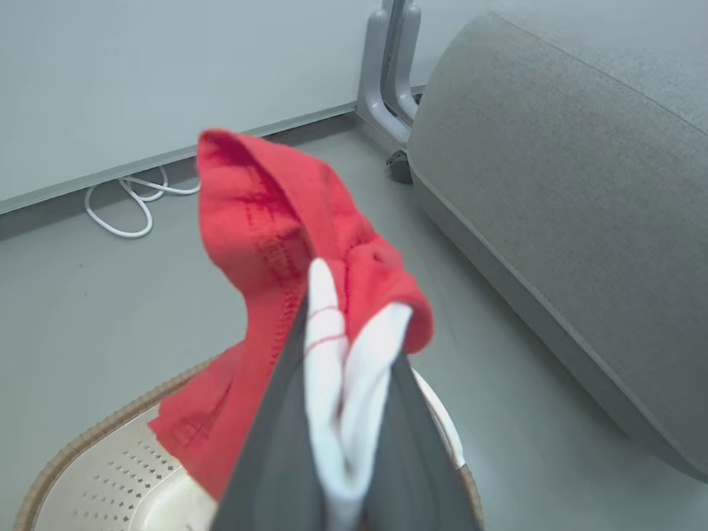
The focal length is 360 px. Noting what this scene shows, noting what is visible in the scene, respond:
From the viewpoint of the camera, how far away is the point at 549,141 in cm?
34.3

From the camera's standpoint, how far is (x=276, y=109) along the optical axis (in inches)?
24.33

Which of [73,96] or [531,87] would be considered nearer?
[531,87]

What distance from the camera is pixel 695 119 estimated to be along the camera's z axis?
267 millimetres

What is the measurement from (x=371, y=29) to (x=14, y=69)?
509 millimetres

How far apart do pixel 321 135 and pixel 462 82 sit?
15.57 inches

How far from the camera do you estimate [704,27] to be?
1.085ft

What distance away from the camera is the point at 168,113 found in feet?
1.695

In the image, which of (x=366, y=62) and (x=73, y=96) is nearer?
(x=73, y=96)

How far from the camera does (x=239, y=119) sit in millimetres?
589

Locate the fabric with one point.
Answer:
(276, 228)

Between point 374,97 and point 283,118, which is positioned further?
point 374,97

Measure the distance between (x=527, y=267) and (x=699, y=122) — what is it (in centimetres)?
19.8

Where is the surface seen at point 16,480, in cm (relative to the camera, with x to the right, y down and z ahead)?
(-35.5, 22.8, 35.9)

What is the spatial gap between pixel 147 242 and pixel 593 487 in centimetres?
68.4

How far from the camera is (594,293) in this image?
35.2cm

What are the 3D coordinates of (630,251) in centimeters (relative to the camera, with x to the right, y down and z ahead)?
(24.2, -1.2, 31.0)

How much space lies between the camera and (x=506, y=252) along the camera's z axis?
43.3 centimetres
